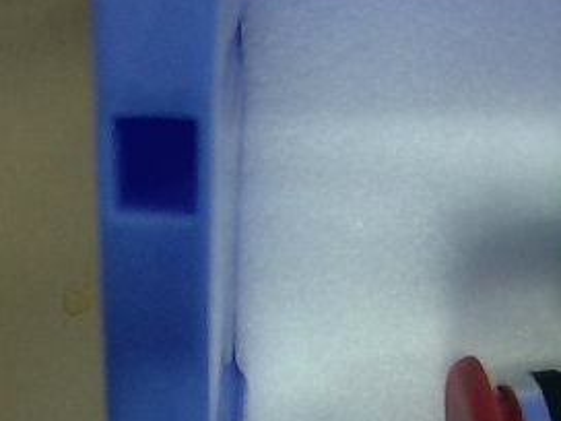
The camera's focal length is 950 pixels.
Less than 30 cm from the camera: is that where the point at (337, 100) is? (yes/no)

yes

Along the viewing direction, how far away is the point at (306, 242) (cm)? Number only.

21.5

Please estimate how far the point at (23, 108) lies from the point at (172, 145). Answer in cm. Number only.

14.7

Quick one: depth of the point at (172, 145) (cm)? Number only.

9.4

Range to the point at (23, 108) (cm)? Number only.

23.1

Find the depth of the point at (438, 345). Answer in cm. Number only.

22.2

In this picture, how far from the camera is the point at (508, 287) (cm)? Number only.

21.8

